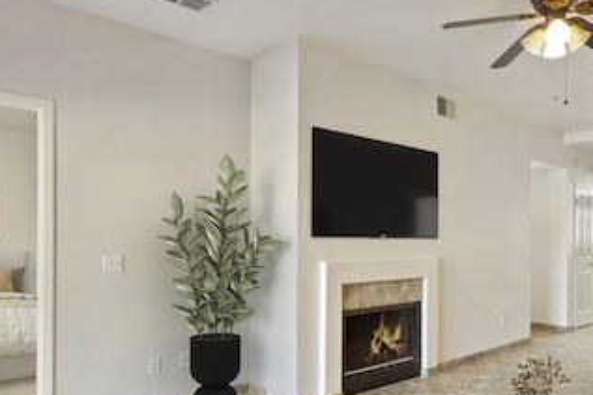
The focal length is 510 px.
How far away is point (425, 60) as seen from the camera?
455 cm

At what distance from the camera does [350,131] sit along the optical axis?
454 cm

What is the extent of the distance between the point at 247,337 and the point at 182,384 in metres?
0.65

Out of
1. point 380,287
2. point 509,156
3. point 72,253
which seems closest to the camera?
point 72,253

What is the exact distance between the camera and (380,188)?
469cm

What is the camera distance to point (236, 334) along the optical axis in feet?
14.6

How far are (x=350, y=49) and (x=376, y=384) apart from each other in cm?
297

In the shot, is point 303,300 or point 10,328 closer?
point 303,300

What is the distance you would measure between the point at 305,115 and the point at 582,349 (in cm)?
453

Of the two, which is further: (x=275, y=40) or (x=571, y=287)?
(x=571, y=287)

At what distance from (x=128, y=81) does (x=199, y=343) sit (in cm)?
204

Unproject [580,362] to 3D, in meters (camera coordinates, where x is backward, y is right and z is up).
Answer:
(-5.16, 3.16, -1.83)

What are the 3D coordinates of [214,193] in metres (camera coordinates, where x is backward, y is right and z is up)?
(-4.55, -0.66, 0.01)

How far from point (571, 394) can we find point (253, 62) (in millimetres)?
4104

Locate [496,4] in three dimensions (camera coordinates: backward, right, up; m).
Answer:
(-3.39, 1.36, 1.29)

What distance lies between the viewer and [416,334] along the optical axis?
495 cm

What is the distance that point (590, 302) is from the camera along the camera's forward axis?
741 cm

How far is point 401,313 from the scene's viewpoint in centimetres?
490

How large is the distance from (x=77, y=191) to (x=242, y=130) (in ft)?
4.68

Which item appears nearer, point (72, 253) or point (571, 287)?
point (72, 253)

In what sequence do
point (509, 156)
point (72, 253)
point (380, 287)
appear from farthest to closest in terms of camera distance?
point (509, 156)
point (380, 287)
point (72, 253)

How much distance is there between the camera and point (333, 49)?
4446mm

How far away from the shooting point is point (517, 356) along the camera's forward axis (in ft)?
18.2
